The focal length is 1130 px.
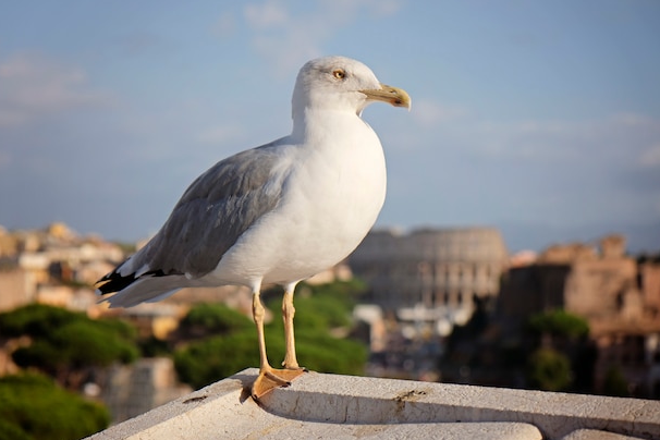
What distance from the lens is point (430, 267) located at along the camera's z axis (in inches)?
2561

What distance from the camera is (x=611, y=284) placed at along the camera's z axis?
3190cm

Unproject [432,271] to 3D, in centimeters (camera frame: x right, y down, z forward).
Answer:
(591, 297, 6481)

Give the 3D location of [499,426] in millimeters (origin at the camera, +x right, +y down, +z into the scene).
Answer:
(370, 451, 2466)

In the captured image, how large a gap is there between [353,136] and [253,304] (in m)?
0.54

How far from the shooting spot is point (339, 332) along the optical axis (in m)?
41.7

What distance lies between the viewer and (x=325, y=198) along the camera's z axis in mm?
2742

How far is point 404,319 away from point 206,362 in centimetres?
3317

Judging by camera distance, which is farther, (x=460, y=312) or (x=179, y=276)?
(x=460, y=312)

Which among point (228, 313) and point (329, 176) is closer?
point (329, 176)

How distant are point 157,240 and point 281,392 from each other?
1.85 feet

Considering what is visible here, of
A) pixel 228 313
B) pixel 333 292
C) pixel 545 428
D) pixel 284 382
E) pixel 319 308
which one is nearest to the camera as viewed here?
pixel 545 428

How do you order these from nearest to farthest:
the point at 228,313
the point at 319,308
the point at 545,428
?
the point at 545,428 → the point at 228,313 → the point at 319,308

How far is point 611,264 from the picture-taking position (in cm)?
3227

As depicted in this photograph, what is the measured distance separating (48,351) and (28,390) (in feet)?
27.7

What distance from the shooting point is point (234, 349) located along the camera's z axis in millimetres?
23938

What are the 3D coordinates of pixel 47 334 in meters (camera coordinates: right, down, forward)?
(-6.47, 2.63, 25.85)

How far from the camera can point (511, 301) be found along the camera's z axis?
35.9 metres

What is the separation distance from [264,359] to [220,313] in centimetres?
3060

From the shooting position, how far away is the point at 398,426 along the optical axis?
2.62 meters

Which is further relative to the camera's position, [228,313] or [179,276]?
[228,313]

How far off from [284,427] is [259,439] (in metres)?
0.08

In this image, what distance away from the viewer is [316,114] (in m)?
2.84
